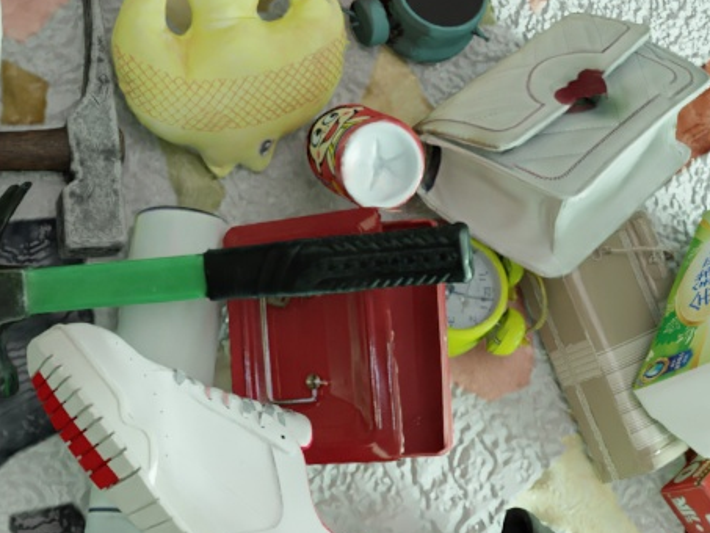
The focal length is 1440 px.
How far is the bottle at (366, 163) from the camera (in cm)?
96.3
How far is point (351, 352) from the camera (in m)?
0.859
